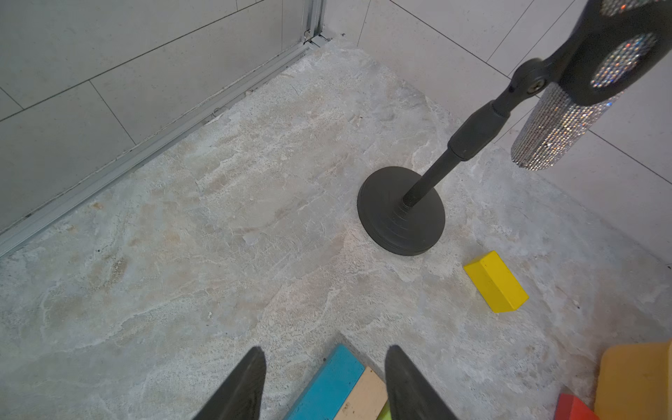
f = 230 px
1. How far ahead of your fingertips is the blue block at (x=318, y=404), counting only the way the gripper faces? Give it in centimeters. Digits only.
4.6
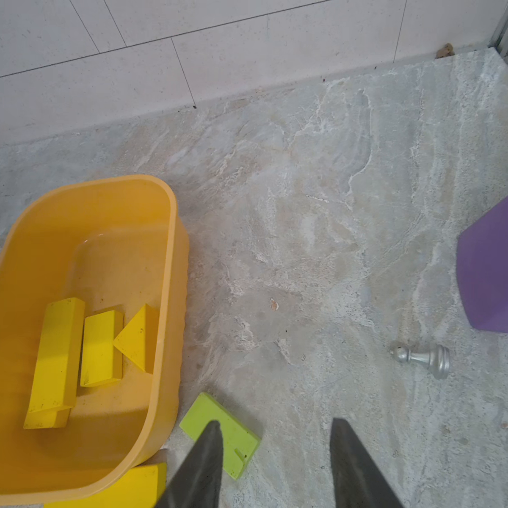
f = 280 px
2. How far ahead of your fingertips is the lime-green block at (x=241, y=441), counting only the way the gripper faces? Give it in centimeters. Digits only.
7.8
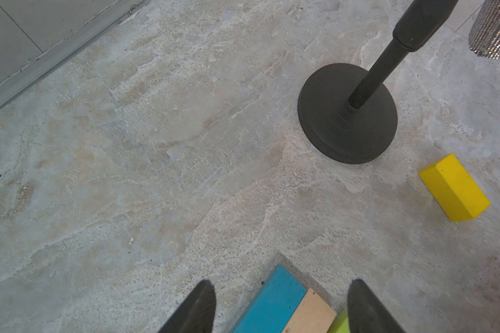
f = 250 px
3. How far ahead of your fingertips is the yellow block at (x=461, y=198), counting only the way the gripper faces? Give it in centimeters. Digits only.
13.1
